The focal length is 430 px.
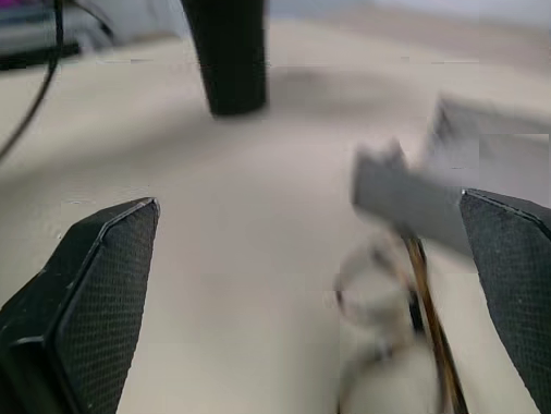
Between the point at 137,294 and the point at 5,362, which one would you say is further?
the point at 137,294

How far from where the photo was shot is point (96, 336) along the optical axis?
67 millimetres

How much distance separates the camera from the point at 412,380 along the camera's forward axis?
0.576ft

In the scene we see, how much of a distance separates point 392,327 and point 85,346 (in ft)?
0.525

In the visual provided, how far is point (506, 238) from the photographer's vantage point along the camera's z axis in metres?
0.084

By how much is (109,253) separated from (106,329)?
0.041 ft

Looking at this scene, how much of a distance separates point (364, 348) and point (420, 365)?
0.078ft

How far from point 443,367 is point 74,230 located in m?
0.159

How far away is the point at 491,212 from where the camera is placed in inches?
3.52

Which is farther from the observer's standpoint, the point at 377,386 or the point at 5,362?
the point at 377,386

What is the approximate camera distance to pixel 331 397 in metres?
0.172

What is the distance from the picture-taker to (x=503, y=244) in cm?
8.5

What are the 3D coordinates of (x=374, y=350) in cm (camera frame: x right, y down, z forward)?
(4.2, 6.2, 18.8)

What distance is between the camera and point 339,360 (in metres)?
0.186

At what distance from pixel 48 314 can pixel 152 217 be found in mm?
43

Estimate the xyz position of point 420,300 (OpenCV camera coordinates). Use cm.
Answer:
(7.0, 4.4, 20.9)

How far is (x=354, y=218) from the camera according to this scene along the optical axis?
27.3 cm

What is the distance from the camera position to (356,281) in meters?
0.224

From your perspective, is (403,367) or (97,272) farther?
(403,367)

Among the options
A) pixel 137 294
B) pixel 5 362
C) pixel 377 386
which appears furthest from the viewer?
pixel 377 386

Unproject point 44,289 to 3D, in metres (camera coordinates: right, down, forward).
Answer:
(-0.034, 0.012, 0.062)

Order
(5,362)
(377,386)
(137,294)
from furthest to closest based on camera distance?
(377,386) → (137,294) → (5,362)

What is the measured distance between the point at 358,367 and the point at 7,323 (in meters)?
0.152
